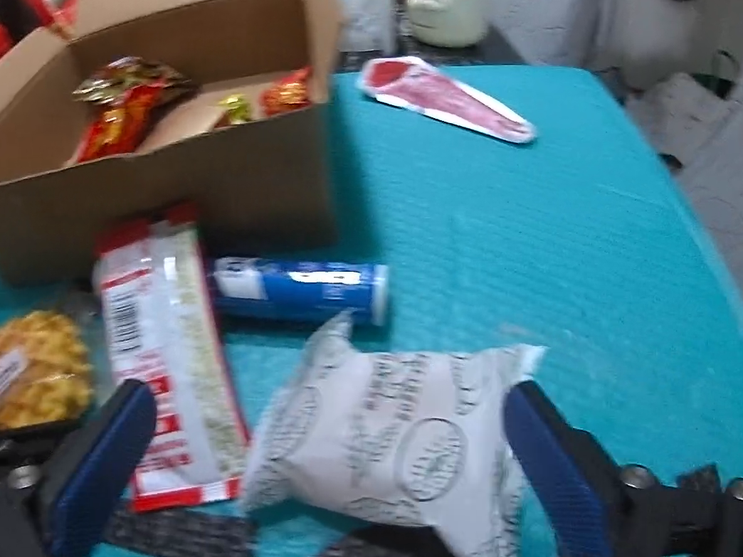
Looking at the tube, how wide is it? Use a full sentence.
The tube has a width of 0.029 m.

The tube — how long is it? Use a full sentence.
Along its longest axis, the tube measures 0.079 m.

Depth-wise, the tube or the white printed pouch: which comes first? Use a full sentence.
Of the white printed pouch and the tube, the one nearer the lens is the white printed pouch.

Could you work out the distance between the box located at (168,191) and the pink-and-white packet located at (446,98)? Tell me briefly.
Straight-line distance, the box to the pink-and-white packet: 0.227 m.

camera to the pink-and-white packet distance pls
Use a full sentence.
Measured from the camera, the pink-and-white packet is 0.319 m away.

